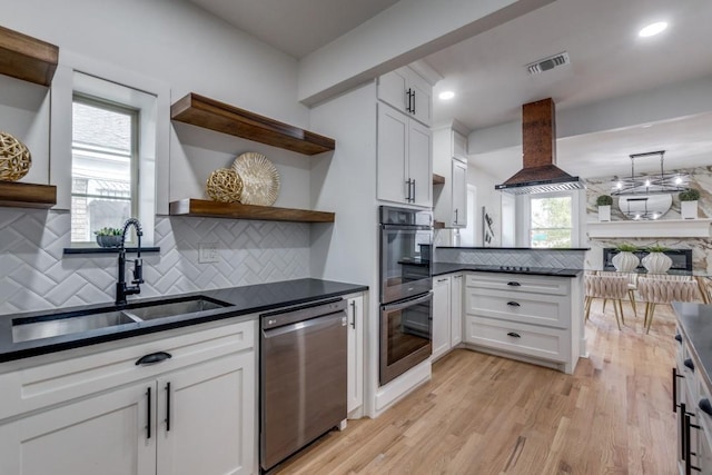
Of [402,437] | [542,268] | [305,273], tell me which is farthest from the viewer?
[542,268]

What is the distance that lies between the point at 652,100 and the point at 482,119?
1.64m

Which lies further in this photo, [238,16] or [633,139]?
[633,139]

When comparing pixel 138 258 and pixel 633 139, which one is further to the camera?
pixel 633 139

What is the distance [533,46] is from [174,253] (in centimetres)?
305

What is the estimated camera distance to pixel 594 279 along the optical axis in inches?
178

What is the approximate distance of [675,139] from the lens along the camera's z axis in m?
4.56

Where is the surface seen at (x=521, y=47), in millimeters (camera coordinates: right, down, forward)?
(1324, -1525, 2633)

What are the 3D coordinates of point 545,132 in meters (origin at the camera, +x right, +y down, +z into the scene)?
(2.07, -1.14, 3.58)

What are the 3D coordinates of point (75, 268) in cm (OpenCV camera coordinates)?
(-141, 16, 164)

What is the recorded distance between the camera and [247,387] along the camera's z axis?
1620mm

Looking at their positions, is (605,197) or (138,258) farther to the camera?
(605,197)

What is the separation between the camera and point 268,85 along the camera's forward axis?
2.50 m

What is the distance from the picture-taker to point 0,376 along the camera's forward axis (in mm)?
1000

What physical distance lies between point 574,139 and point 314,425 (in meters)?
4.74

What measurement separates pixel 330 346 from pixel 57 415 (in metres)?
1.23

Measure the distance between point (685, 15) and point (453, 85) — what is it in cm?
164

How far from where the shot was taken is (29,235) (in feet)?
5.02

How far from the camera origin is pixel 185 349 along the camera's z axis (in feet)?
4.63

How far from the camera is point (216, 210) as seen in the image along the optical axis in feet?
6.04

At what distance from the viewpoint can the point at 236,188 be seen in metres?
2.02

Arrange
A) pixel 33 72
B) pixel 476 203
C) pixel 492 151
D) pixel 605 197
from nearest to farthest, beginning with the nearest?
pixel 33 72, pixel 492 151, pixel 476 203, pixel 605 197

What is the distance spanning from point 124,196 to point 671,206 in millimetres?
8829
